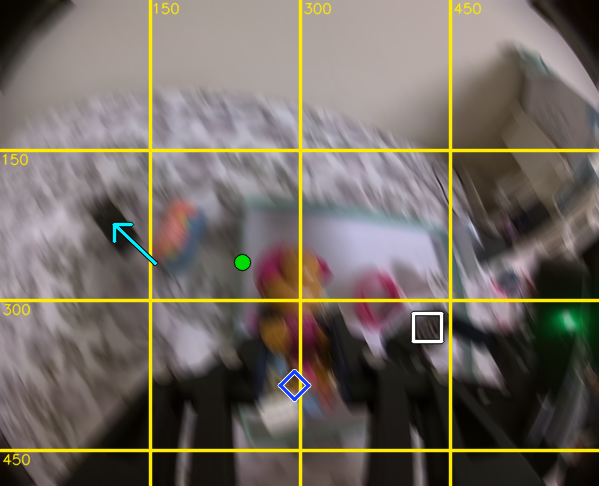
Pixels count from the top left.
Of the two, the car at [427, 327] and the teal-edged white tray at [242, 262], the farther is the teal-edged white tray.
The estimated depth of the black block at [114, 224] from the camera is 158 millimetres.
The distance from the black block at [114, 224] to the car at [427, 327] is 282 millimetres.
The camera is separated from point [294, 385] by 96 millimetres.
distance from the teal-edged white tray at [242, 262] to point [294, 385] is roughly 132 millimetres
